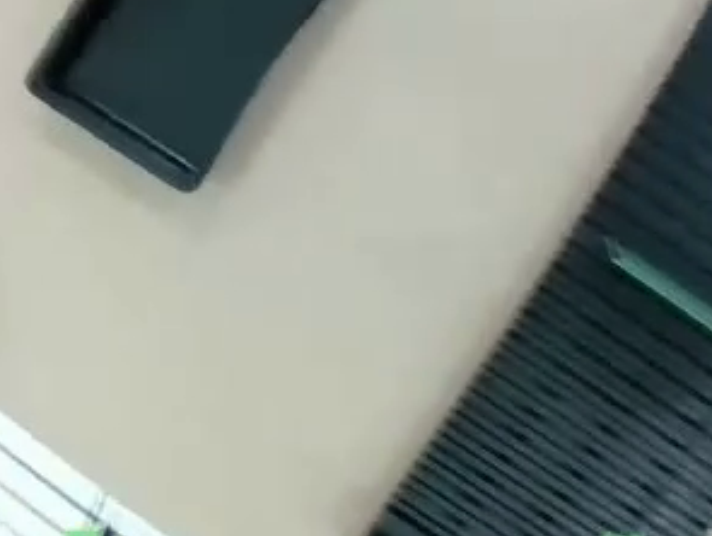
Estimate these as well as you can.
- Find the distance between pixel (655, 259) and the camera. Use millimeters. Number only.
= 490
- How far is pixel (532, 179) from pixel (399, 191) (millimeters)? Number only.
= 82
- Checking: how far is pixel (66, 288) from my camera right now (millimeters)? Number only.
= 547
- How far back from the lens is pixel (399, 191) (millimeters)? Number only.
= 527
